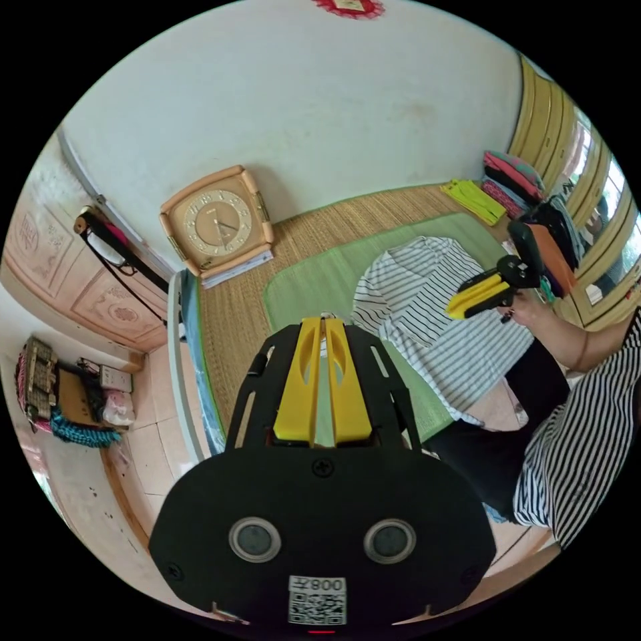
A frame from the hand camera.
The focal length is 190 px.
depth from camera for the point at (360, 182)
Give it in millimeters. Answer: around 616 mm
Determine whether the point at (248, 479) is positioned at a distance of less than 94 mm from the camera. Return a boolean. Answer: true
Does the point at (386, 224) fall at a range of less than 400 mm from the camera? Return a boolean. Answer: false
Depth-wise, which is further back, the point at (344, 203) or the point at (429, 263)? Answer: the point at (344, 203)
